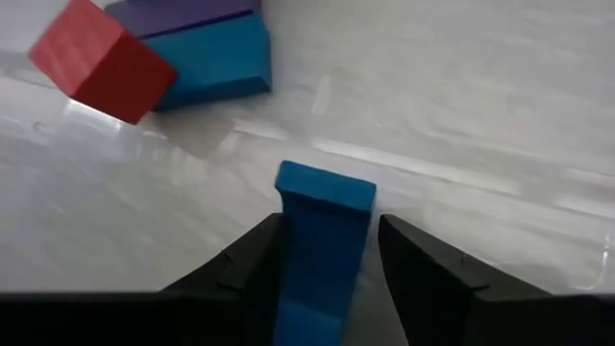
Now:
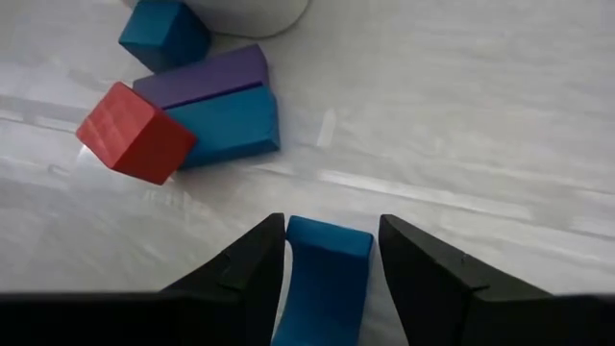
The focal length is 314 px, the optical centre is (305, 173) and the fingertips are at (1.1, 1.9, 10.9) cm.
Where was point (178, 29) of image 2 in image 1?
out of view
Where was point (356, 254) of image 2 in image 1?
[354, 206]
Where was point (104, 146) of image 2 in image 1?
[61, 71]
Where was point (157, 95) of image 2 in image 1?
[132, 22]
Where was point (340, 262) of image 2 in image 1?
[334, 215]
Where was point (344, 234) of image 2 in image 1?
[342, 183]
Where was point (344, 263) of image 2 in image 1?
[340, 218]
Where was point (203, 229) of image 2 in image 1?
[184, 178]
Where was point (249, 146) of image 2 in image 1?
[237, 84]
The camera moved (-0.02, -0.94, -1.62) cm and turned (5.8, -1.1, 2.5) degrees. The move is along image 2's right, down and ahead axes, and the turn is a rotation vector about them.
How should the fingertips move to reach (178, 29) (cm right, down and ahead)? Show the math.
In image 1: out of view, so can't triangulate
Depth ~ 16.3 cm
Right of the camera = (x - centre x) * depth / focal length = (178 - 305) * 16.3 / 314 = -6.6 cm
Down from the camera = (y - centre y) * depth / focal length = (29 - 173) * 16.3 / 314 = -7.5 cm
From the fingertips = (right, down, depth) - fingertips = (-6.6, -7.5, 16.3) - (1.1, 1.9, 10.9) = (-7.7, -9.4, 5.4) cm
Between the fingers? no
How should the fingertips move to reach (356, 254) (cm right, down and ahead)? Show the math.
In image 1: (354, 206)
Lens distortion: small
Without the rotation = (354, 206) rotated by (-5.8, 1.1, -2.5) degrees = (363, 236)
Parallax in y = 236 - 254 = -18 px
Pixels from centre = 236 - 173 = 63 px
Depth = (focal length * move down - pixels from centre * move ahead) / parallax = (314 * (-0.94) - 63 * (-1.62)) / (-18) = (-295.16 - (-102.06)) / (-18) = -193.1 / (-18) = 10.7 cm
Right of the camera = (x - centre x) * depth / focal length = (356 - 305) * 10.7 / 314 = 1.7 cm
Down from the camera = (y - centre y) * depth / focal length = (254 - 173) * 10.7 / 314 = 2.8 cm
From the fingertips = (right, down, depth) - fingertips = (1.7, 2.8, 10.7) - (1.1, 1.9, 10.9) = (0.6, 0.9, -0.2) cm
Between the fingers? yes
